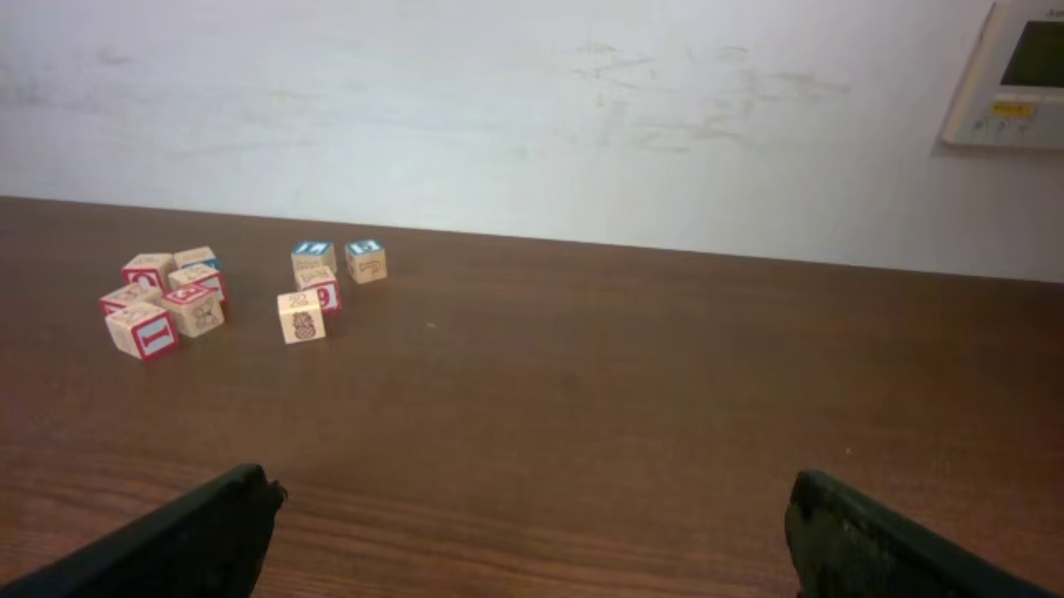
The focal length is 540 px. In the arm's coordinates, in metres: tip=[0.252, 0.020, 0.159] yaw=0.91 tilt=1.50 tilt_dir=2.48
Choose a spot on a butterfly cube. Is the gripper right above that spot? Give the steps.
Butterfly cube: at (142, 329)
Where the gripper would land: below the image
Offset right in the image ≈ -0.282 m
Offset up in the image ≈ 0.265 m
Image right, in the arm's axes = (cos(yaw), sin(yaw)) = (cos(0.91), sin(0.91)) = (0.614, 0.790)
Image up, in the arm's axes = (-sin(yaw), cos(yaw)) = (-0.790, 0.614)
Move = offset right × image right + offset up × image up = -0.282 × (0.614, 0.790) + 0.265 × (-0.790, 0.614) = (-0.382, -0.060) m
Goal = tip + move = (0.252, 0.020) + (-0.382, -0.060) = (-0.130, -0.040) m
Distance to move = √((-0.382)² + (-0.060)²) = 0.387 m
Lined up (within 0.02 m)? 0.387 ≥ 0.02, so no
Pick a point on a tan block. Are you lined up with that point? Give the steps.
Tan block: at (296, 304)
Where the gripper would land: below the image
Offset right in the image ≈ -0.179 m
Offset up in the image ≈ 0.299 m
Image right, in the arm's axes = (cos(yaw), sin(yaw)) = (cos(0.91), sin(0.91)) = (0.614, 0.790)
Image up, in the arm's axes = (-sin(yaw), cos(yaw)) = (-0.790, 0.614)
Move = offset right × image right + offset up × image up = -0.179 × (0.614, 0.790) + 0.299 × (-0.790, 0.614) = (-0.346, 0.042) m
Goal = tip + move = (0.252, 0.020) + (-0.346, 0.042) = (-0.094, 0.062) m
Distance to move = √((-0.346)² + 0.042²) = 0.349 m
Lined up (within 0.02 m)? 0.349 ≥ 0.02, so no
